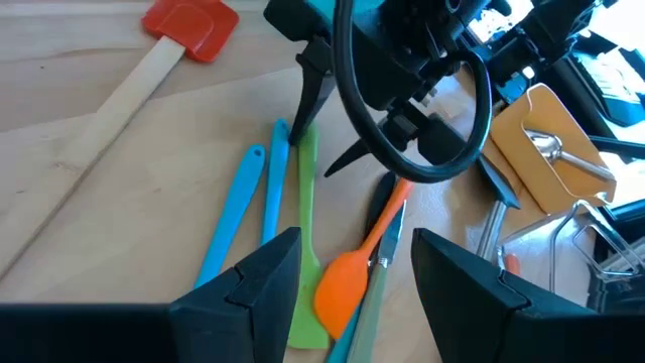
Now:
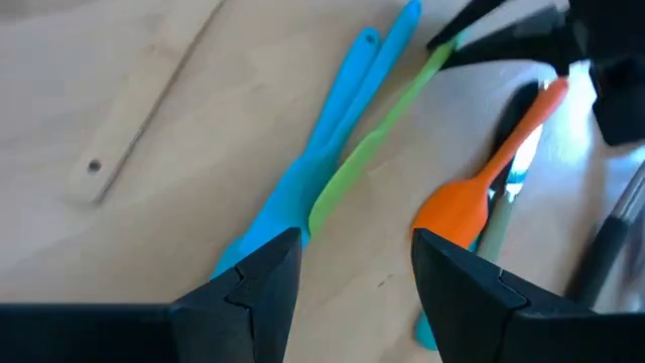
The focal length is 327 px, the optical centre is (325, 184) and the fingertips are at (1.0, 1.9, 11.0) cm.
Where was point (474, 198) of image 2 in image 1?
[358, 267]
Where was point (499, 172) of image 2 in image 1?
[374, 245]
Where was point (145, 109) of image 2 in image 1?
[45, 212]
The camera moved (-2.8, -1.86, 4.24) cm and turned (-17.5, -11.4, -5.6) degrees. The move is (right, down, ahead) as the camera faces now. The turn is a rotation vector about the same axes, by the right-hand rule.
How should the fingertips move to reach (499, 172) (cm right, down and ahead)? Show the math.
Same point in image 1: (374, 245)
Lens distortion: small
Corrected for the turn = (374, 245) rotated by (17.5, 11.4, 5.6) degrees = (441, 153)
Parallax in x = 441 - 499 = -58 px
Pixels from centre = 441 - 325 = 116 px
Depth = (focal length * move right - pixels from centre * move ahead) / parallax = (327 * (-2.8) - 116 * 4.24) / (-58) = (-915.6 - 491.84) / (-58) = -1407.44 / (-58) = 24.3 cm
Right of the camera = (x - centre x) * depth / focal length = (499 - 325) * 24.3 / 327 = 12.9 cm
Down from the camera = (y - centre y) * depth / focal length = (172 - 184) * 24.3 / 327 = -0.9 cm
Offset = (right, down, depth) - fingertips = (12.9, -0.9, 24.3) - (1.0, 1.9, 11.0) = (11.9, -2.8, 13.3) cm
Is that point where the fingertips would close? no
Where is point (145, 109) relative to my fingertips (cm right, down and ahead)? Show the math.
Same point in image 1: (45, 212)
Lens distortion: small, but the parallax is too slight for a reliable depth
Depth by eye: about 15.6 cm
Right of the camera = (x - centre x) * depth / focal length = (145 - 325) * 15.6 / 327 = -8.6 cm
Down from the camera = (y - centre y) * depth / focal length = (109 - 184) * 15.6 / 327 = -3.6 cm
Offset = (right, down, depth) - fingertips = (-8.6, -3.6, 15.6) - (1.0, 1.9, 11.0) = (-9.6, -5.5, 4.6) cm
Is that point where the fingertips would close? no
